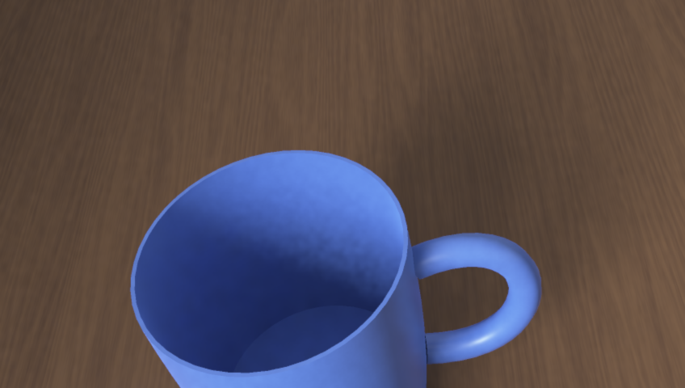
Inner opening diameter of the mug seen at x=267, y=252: 7.8 centimetres
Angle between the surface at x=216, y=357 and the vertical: 6°
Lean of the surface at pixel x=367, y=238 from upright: 3°
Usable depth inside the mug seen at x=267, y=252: 7.6 centimetres
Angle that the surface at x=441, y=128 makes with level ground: 0°
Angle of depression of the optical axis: 46°
